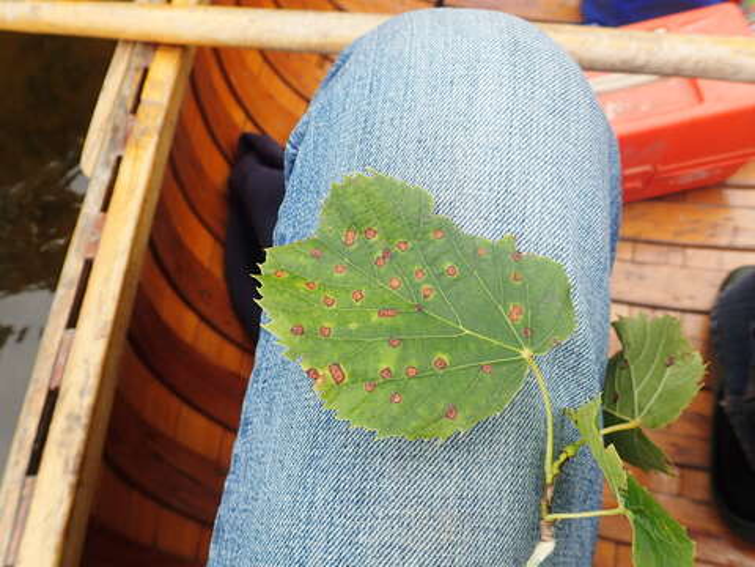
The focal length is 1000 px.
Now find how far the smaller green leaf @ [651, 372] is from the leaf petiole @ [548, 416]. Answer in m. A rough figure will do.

roughly 0.12 meters

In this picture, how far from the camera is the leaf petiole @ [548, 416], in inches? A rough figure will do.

Somewhere near 16 inches.

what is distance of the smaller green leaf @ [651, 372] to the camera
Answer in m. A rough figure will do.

I'd say 0.51 meters.

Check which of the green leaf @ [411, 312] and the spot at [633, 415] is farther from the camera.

Probably the spot at [633, 415].

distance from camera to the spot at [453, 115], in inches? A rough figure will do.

It's roughly 20 inches from the lens.

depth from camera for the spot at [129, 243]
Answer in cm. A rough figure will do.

The depth is 60 centimeters.

